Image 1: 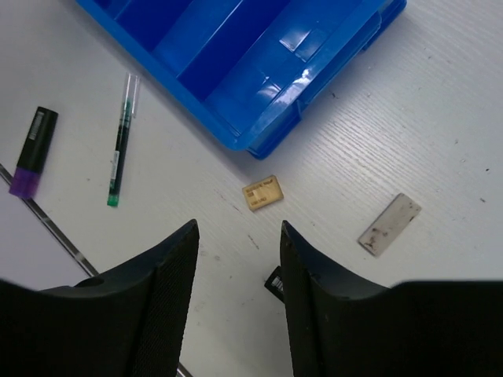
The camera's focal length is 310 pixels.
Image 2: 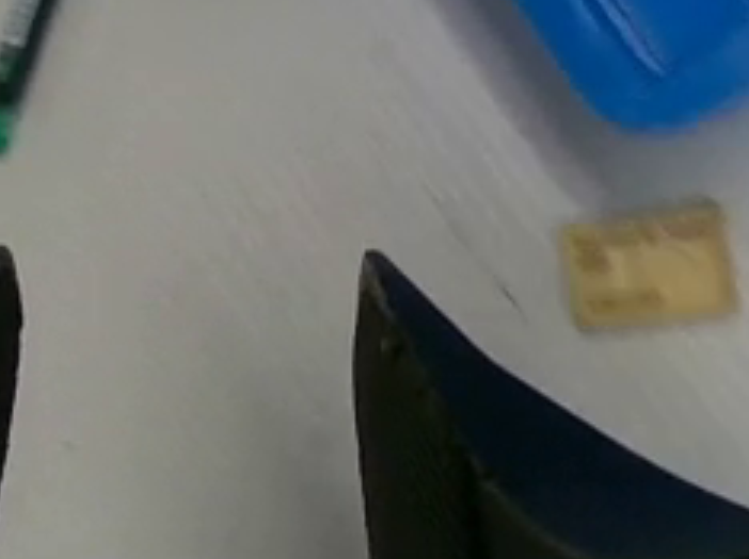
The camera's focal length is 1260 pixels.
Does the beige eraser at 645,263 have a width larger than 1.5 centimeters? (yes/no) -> Yes
